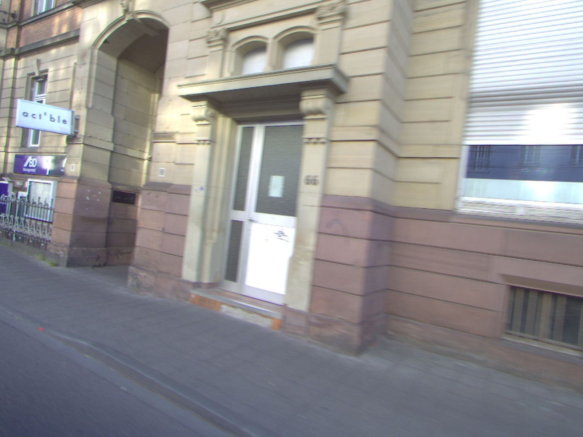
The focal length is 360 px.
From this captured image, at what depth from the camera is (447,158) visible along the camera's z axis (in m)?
4.62

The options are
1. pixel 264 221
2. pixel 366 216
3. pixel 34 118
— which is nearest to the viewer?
pixel 366 216

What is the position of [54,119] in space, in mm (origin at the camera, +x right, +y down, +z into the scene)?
(-4833, -1950, 7597)

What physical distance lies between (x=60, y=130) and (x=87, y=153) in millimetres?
614

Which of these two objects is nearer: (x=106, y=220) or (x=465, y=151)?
(x=465, y=151)

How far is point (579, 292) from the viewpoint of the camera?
12.4 feet

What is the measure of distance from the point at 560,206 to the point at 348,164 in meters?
2.55

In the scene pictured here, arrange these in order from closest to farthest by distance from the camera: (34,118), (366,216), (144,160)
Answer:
(366,216)
(34,118)
(144,160)

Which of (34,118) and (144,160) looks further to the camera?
(144,160)

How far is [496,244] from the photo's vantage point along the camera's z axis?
4204 millimetres

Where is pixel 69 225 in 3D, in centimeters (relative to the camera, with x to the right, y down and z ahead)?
(-468, 14, 778)

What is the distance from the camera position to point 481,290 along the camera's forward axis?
428cm

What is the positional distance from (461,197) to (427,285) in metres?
1.22

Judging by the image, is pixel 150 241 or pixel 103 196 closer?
pixel 150 241

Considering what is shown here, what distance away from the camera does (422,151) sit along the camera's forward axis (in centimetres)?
481

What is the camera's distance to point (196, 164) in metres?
5.75

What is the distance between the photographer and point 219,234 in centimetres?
569

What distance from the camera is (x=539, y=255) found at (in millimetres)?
3964

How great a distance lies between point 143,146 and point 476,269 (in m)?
7.92

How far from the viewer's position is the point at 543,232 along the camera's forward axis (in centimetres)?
396

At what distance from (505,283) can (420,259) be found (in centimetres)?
101

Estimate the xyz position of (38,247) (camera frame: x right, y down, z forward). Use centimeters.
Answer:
(-704, 79, 1028)

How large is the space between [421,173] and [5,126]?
523 inches
